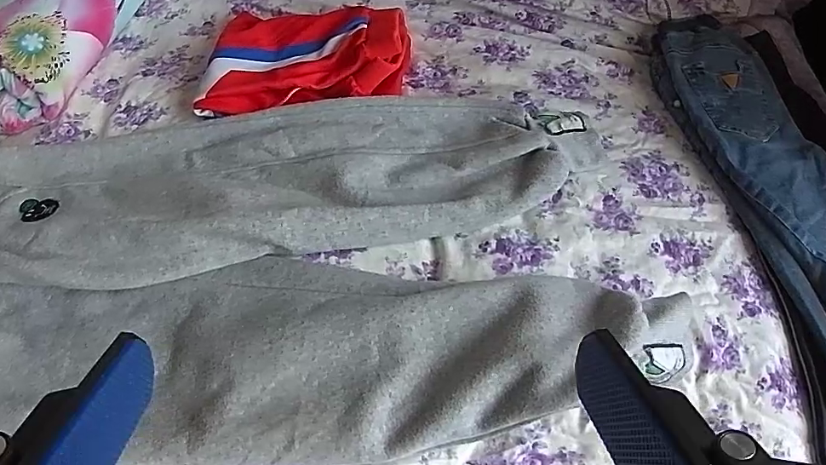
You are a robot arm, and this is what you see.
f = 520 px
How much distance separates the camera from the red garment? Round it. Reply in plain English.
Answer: From where the picture was taken, the red garment is about 53 cm away.
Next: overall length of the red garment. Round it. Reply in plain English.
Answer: The span of the red garment along its longest direction is 21 cm.
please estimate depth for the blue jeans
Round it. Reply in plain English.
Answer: The camera is separated from the blue jeans by 42 cm.
